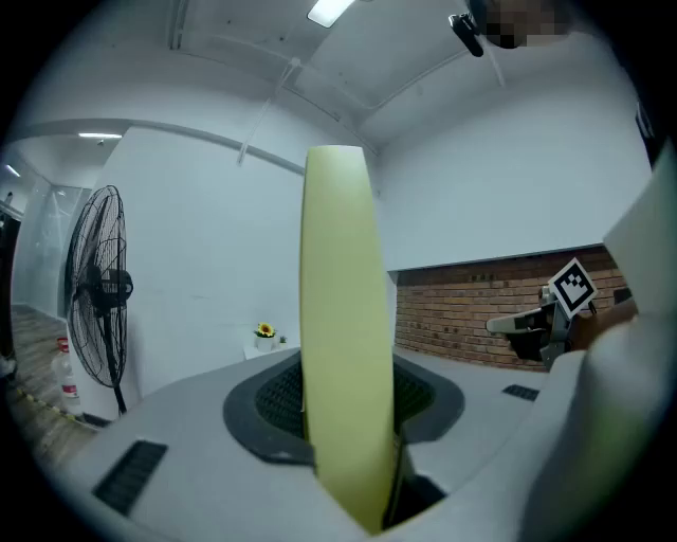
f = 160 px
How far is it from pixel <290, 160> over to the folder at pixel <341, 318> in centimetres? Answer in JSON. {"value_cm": 140}
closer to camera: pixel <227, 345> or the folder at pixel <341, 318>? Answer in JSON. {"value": "folder at pixel <341, 318>"}
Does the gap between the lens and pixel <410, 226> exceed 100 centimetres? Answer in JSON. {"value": true}
